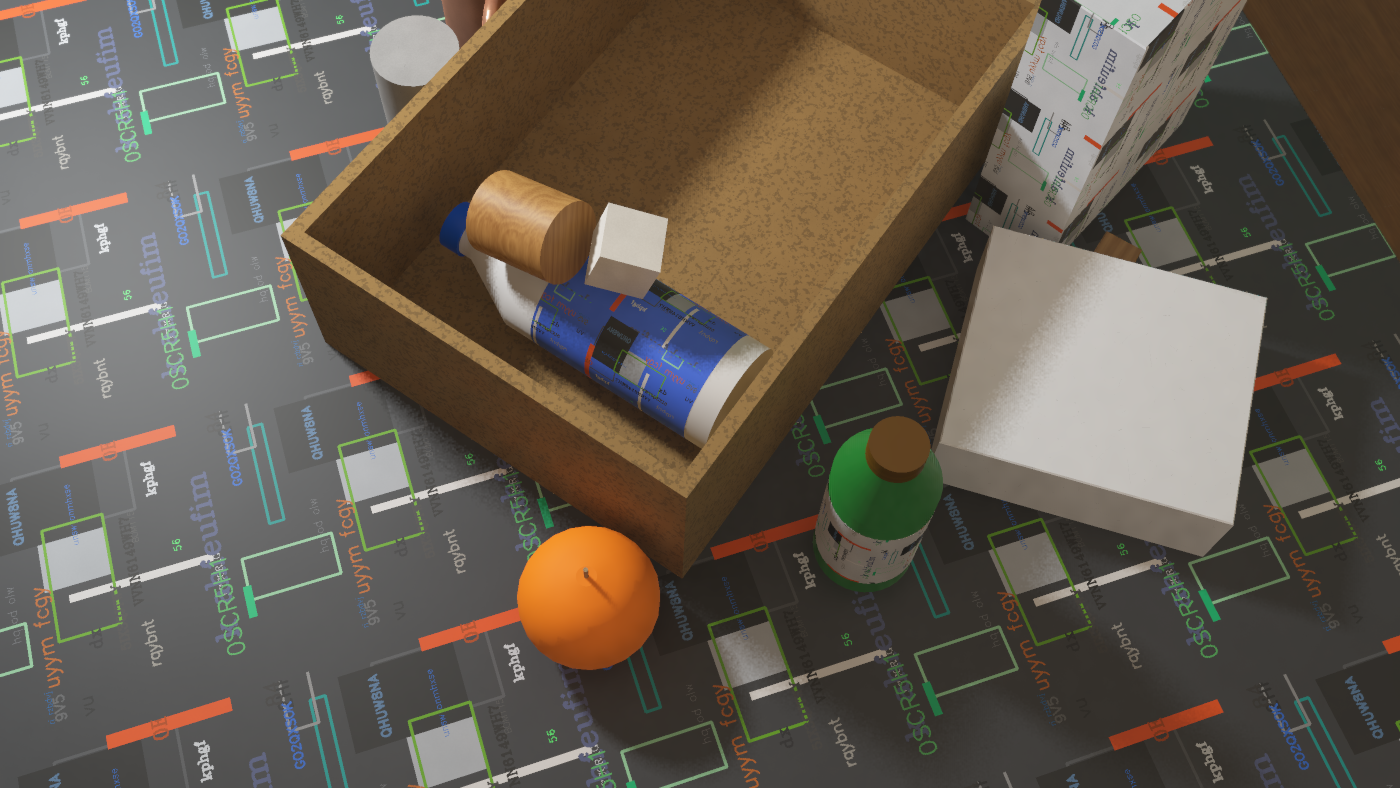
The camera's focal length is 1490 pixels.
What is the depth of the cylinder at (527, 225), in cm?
80.9
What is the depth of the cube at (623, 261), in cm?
79.8
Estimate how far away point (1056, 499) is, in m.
0.838
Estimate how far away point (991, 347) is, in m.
0.846
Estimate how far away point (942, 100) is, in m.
0.981
